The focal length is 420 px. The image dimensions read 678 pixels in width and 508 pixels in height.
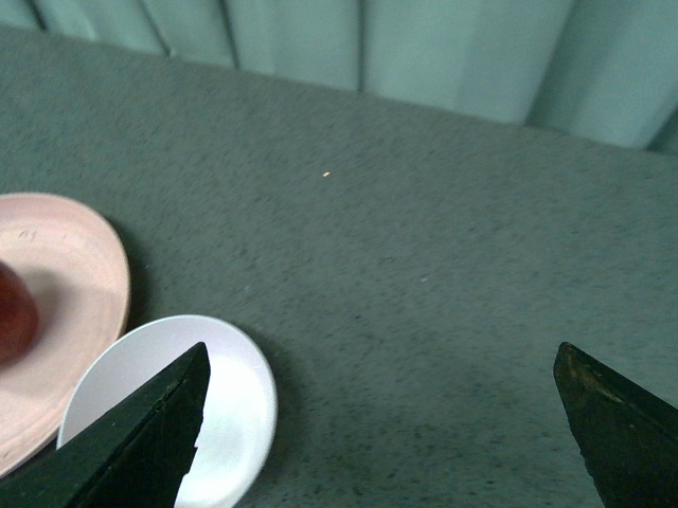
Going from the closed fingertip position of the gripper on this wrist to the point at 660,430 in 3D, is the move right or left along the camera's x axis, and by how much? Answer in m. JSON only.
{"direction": "right", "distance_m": 0.047}

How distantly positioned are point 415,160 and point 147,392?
393 millimetres

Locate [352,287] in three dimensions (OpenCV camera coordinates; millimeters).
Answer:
(10, 23, 351)

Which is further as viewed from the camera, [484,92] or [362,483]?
[484,92]

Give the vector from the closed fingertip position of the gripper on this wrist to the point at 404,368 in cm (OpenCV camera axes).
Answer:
(3.9, 5.8, 20.9)

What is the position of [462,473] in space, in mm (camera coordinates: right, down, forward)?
(78, 137, 267)

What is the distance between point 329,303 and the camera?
1.124ft

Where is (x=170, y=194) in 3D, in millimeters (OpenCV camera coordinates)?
(-170, -65, 421)

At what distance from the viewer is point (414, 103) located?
427 millimetres

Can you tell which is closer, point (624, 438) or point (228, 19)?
point (624, 438)

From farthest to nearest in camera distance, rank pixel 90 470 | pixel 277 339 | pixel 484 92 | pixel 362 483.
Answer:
pixel 484 92, pixel 277 339, pixel 362 483, pixel 90 470

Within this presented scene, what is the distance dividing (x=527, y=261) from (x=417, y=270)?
0.095 m

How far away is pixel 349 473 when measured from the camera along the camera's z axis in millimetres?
269

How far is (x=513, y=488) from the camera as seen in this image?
0.261m

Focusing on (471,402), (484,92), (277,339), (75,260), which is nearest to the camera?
(471,402)

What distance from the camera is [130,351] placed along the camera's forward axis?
291 mm

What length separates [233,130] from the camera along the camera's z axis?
464 mm

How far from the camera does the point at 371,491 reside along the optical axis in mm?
263

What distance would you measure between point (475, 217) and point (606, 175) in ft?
0.502

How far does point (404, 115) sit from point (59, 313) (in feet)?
1.214

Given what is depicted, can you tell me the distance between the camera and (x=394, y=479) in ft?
0.872

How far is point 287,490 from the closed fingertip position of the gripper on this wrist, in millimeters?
210

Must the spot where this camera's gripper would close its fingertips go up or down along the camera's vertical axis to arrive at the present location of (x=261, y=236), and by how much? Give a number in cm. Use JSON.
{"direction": "up", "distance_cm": 4.3}

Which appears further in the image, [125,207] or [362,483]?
[125,207]

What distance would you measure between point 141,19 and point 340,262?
359mm

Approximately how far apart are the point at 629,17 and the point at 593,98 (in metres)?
0.079

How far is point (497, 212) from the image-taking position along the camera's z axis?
395 millimetres
